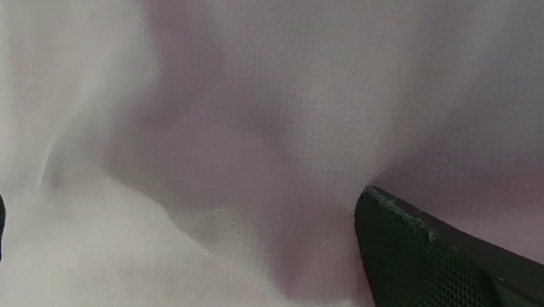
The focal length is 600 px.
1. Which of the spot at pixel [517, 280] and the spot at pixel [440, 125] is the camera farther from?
the spot at pixel [440, 125]
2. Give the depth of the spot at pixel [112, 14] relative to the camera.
~0.150 m
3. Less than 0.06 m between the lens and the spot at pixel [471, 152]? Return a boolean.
false
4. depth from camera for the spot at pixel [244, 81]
~0.150 m
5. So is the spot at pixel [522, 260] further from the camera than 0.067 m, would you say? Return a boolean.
true
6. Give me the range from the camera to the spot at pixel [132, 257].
~0.186 m
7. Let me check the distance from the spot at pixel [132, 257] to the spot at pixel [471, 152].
~0.104 m
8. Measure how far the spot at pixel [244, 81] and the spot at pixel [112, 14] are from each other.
~0.039 m
